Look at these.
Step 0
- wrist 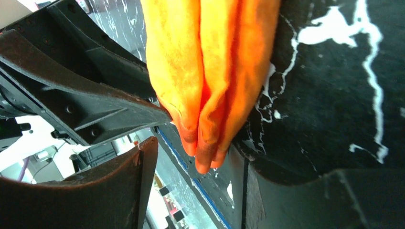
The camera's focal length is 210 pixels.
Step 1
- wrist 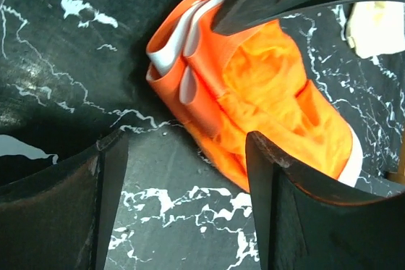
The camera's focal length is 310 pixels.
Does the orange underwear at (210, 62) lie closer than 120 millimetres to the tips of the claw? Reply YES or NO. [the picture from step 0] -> YES.
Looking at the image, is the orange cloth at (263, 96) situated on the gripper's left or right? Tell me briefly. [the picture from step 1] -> My answer: right.
